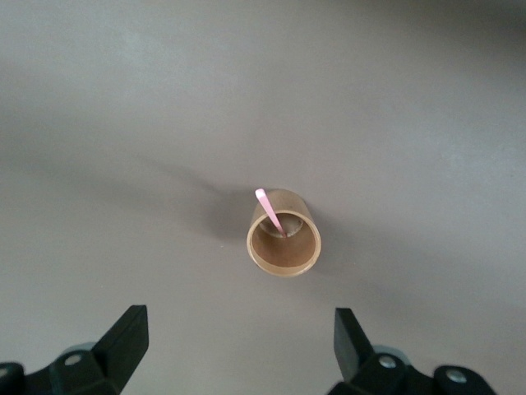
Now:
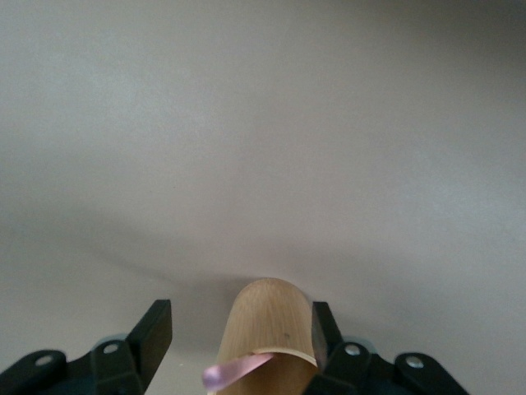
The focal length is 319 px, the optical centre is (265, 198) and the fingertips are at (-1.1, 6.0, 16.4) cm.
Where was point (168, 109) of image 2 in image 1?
[212, 72]
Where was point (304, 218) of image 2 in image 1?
[306, 149]
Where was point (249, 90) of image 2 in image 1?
[268, 60]
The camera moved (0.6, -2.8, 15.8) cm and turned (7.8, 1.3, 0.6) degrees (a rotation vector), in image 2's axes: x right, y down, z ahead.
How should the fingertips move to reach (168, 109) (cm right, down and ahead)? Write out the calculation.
Match in image 1: (212, 72)
Lens distortion: small
Without the rotation = (212, 72) rotated by (-7.8, -1.3, -0.6) degrees = (206, 120)
Parallax in x = 206 - 168 = 38 px
Pixels from centre = 206 - 265 = -59 px
Depth = (focal length × move right - pixels from centre × move ahead) / parallax = (319 × 0.6 - (-59) × 15.8) / 38 = (191.4 - (-932.2)) / 38 = 1123.6 / 38 = 29.6 cm
Right of the camera = (x - centre x) × depth / focal length = (168 - 265) × 29.6 / 319 = -9.0 cm
Down from the camera = (y - centre y) × depth / focal length = (109 - 198) × 29.6 / 319 = -8.3 cm
Offset = (right, down, depth) - fingertips = (-9.0, -8.3, 29.6) - (-1.1, 6.0, 16.4) = (-7.9, -14.3, 13.2) cm
Would closing now pinch that exact spot? no
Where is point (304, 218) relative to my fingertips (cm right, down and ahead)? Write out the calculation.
Match in image 1: (306, 149)
Lens distortion: small
Without the rotation = (306, 149) rotated by (-7.8, -1.3, -0.6) degrees = (298, 192)
Parallax in y = 192 - 218 = -26 px
Pixels from centre = 192 - 198 = -6 px
Depth = (focal length × move down - pixels from centre × move ahead) / parallax = (319 × (-2.8) - (-6) × 15.8) / (-26) = (-893.2 - (-94.8)) / (-26) = -798.4 / (-26) = 30.7 cm
Right of the camera = (x - centre x) × depth / focal length = (304 - 265) × 30.7 / 319 = 3.8 cm
Down from the camera = (y - centre y) × depth / focal length = (218 - 198) × 30.7 / 319 = 1.9 cm
Offset = (right, down, depth) - fingertips = (3.8, 1.9, 30.7) - (-1.1, 6.0, 16.4) = (4.9, -4.1, 14.3) cm
Would closing now pinch that exact spot? no
